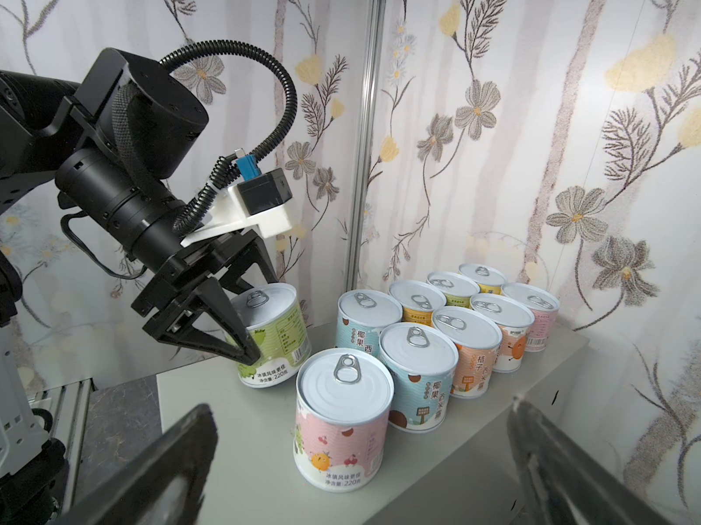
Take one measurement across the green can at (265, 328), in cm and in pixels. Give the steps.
Physical size ≈ 8.9 cm
Edge pixels: (255, 288), (280, 382)
Size in the image = √((280 - 255)² + (382 - 288)²) = 97 px
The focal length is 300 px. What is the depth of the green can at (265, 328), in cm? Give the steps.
Distance from the camera = focal length × physical size / size in the image = 300 × 8.9 / 97 = 27.5 cm
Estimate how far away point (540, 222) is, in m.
0.578
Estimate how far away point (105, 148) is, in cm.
22.5
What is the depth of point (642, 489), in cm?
48.7
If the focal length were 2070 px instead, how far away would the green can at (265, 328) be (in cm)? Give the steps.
Distance from the camera = focal length × physical size / size in the image = 2070 × 8.9 / 97 = 189.9 cm
